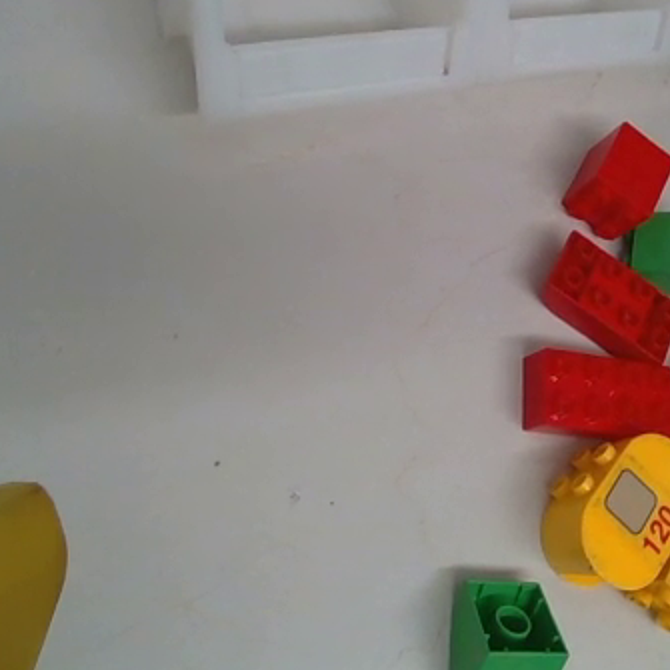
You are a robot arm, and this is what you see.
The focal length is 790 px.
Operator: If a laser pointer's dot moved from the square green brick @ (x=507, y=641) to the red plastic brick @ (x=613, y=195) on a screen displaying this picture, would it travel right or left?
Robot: right
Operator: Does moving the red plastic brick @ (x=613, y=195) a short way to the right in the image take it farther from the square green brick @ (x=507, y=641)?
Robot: yes
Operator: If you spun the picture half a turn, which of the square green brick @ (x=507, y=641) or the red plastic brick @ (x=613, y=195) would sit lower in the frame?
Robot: the red plastic brick
